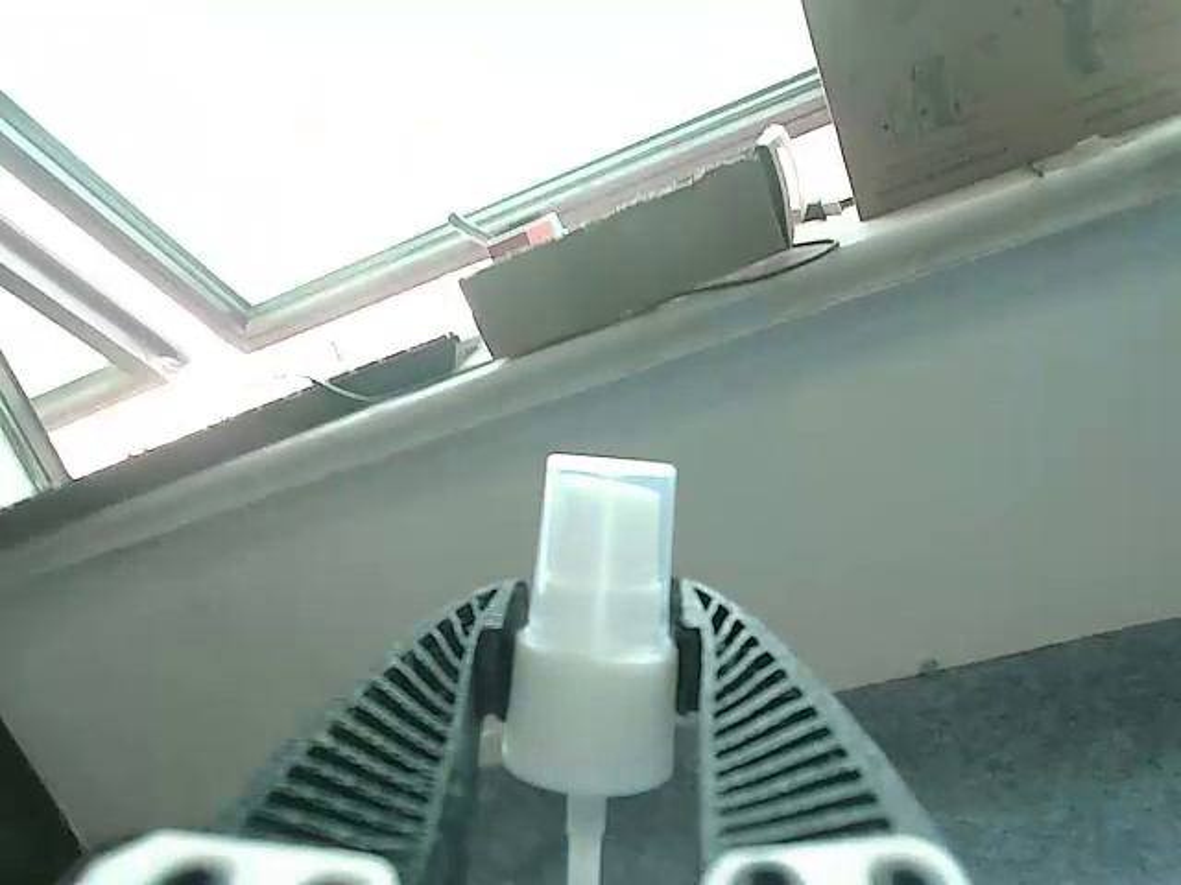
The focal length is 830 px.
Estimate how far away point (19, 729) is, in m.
0.689
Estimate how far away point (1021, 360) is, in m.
0.437
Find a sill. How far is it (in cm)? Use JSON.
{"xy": [960, 225], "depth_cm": 39.3}
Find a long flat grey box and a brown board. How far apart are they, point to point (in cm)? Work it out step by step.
Long flat grey box: at (628, 249), depth ≈ 41.7 cm
Brown board: at (997, 83), depth ≈ 40.4 cm
Difference across the image ≈ 19.5 cm
Depth difference = 41.7 − 40.4 = 1.3 cm
Distance = √(difference across the image² + depth difference²) = √(19.5² + 1.3²) = 19.5 cm
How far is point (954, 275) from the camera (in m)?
0.428
